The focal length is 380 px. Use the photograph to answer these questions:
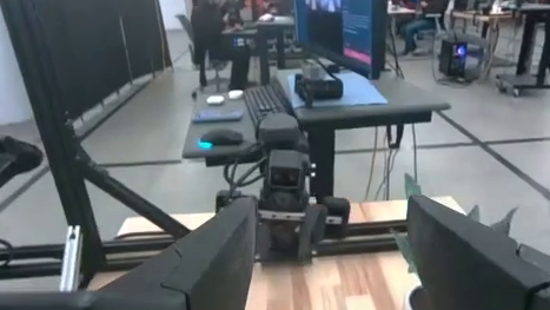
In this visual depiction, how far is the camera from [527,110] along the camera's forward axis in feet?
13.427

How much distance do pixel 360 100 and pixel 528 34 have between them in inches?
187.11

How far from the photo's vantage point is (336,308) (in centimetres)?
62.7

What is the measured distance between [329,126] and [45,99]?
2.316 feet

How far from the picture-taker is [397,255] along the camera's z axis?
73.3 centimetres

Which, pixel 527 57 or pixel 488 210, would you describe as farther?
pixel 527 57

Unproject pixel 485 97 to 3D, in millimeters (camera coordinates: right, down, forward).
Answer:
(2609, -714, 4564)

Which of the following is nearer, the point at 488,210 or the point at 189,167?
the point at 488,210

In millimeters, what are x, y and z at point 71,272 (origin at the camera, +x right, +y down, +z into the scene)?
(-344, 199, 669)

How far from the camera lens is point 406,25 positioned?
5.779 meters

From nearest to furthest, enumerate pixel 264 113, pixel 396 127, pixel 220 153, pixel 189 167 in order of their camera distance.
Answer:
pixel 220 153, pixel 264 113, pixel 396 127, pixel 189 167

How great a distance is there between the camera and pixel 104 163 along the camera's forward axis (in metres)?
3.403

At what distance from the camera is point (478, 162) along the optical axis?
119.05 inches

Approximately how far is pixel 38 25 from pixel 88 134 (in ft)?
12.565

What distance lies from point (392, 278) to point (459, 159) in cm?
274.9

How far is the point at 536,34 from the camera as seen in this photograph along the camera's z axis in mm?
4917

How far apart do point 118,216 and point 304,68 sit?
173.0 cm

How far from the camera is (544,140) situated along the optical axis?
3.336 metres

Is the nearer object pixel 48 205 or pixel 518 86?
pixel 48 205

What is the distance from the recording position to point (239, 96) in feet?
5.021

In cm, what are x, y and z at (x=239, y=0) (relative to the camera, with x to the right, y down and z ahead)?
(-44.0, -194.7, 480.5)

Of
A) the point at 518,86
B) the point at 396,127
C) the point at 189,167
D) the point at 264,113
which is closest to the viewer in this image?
the point at 264,113

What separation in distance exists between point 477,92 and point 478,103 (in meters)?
0.485
